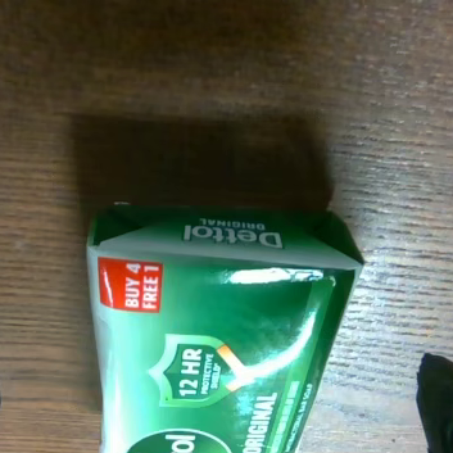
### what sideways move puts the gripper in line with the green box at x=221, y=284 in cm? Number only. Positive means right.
0.5

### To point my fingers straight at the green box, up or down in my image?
up

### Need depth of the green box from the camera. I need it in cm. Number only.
8.2

